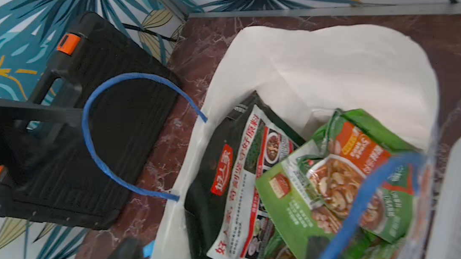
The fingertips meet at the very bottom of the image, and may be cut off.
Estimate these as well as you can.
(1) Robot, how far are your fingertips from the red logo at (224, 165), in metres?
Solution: 0.21m
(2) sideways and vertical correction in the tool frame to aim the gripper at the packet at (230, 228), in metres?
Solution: right: 0.01m, then down: 0.17m
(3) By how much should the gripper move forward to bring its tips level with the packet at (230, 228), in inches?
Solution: 6in
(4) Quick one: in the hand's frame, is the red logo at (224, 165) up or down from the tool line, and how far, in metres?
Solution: down: 0.12m
